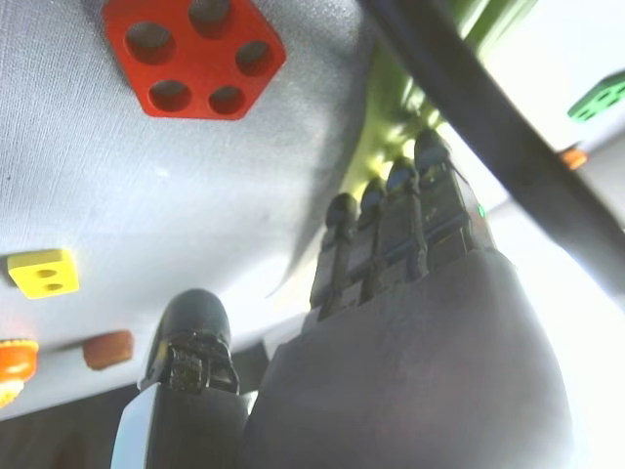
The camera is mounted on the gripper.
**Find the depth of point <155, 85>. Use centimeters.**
Estimated at 10.3 centimeters.

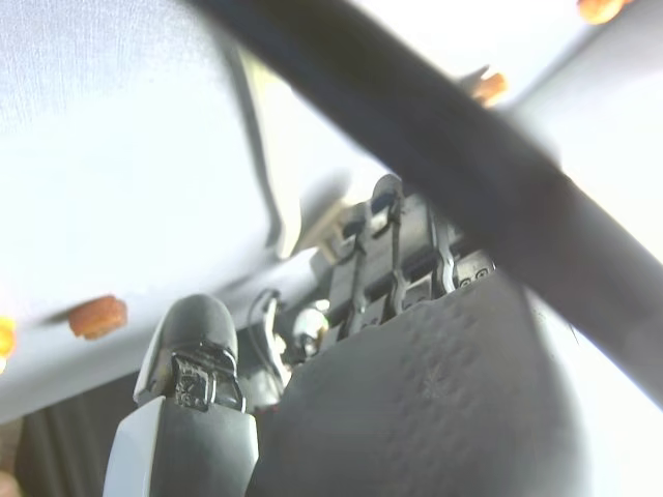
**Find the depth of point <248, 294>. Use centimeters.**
Estimated at 57.3 centimeters.

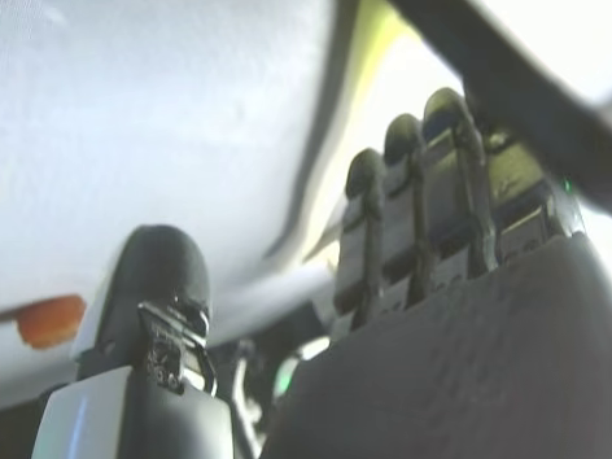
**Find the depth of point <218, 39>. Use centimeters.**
Estimated at 16.2 centimeters.

